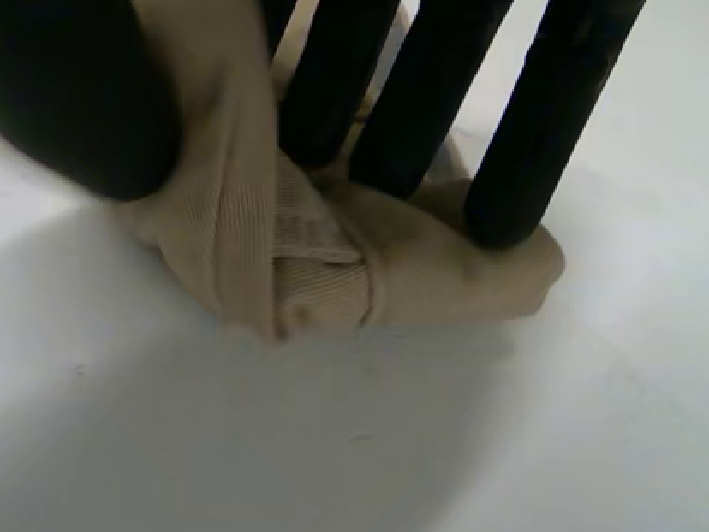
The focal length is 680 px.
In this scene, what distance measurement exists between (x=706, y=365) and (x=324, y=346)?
0.10 m

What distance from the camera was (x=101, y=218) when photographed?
0.13 meters

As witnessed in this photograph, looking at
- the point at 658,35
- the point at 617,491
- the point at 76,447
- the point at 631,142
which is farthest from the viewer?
the point at 658,35

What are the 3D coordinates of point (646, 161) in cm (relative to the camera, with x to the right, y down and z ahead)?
(9.7, -3.5, 23.4)

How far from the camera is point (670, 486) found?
140 mm

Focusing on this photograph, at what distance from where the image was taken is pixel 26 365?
10.3 cm

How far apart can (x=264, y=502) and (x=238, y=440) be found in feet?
0.04

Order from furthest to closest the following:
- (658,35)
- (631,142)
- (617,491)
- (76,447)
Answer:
(658,35) > (631,142) > (617,491) > (76,447)

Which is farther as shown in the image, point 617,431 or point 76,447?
point 617,431

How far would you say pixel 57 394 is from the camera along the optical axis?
0.334 ft

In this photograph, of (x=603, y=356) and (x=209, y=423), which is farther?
(x=603, y=356)

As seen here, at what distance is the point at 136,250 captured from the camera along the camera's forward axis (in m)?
0.12

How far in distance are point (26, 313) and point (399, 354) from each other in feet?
0.23

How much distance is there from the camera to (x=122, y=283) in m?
0.12

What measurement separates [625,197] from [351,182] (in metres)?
0.11

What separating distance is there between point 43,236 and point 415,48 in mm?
78

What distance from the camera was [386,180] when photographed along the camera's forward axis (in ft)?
0.44

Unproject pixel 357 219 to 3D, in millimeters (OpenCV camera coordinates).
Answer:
(0, -9, 127)

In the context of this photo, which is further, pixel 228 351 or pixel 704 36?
pixel 704 36

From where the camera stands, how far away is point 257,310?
0.12 metres

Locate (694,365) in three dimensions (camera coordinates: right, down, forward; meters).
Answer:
(0.080, 0.023, 0.170)

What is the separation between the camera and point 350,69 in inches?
5.34
